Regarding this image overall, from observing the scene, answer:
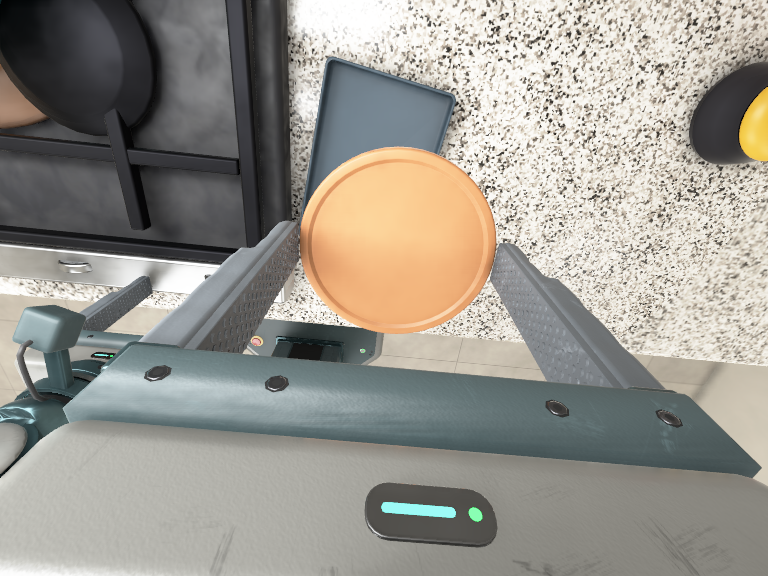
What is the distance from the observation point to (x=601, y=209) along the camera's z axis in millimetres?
435

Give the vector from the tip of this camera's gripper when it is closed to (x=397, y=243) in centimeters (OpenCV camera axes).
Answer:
(0.0, -0.4, -0.4)

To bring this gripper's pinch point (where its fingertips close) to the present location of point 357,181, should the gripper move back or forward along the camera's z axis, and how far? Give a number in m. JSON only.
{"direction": "back", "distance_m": 0.020}

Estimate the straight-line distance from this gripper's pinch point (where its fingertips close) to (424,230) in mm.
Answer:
21

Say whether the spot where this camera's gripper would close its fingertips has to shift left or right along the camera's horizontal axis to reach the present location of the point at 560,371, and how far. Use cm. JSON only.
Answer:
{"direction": "right", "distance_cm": 5.5}

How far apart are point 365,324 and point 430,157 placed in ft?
0.356

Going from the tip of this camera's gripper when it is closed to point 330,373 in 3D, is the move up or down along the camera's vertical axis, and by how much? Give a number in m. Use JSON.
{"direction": "down", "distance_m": 0.040}

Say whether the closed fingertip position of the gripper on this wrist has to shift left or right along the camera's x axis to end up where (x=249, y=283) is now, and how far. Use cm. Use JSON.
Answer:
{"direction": "left", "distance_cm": 5.8}

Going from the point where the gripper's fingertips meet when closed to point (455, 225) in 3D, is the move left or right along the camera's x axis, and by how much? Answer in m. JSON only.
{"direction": "right", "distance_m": 0.032}

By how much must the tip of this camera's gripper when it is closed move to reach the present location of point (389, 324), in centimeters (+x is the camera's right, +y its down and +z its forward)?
(-0.4, 4.5, 2.2)

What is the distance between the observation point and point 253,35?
33.1cm

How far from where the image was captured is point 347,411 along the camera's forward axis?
67 mm

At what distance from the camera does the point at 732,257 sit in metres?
0.460

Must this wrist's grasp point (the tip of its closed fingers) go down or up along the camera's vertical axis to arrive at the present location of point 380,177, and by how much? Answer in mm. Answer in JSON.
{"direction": "up", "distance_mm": 37}

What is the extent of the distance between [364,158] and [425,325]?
10.8cm

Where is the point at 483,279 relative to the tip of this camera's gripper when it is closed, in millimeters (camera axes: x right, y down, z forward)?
(52, 16, 3)

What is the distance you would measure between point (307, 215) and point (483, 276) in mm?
108

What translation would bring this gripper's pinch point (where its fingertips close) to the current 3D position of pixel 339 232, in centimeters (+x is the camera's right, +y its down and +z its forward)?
(-3.3, -1.0, -0.6)

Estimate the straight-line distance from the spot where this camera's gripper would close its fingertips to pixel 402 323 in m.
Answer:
0.050

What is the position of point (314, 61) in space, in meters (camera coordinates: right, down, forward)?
(-0.073, -0.239, 0.370)
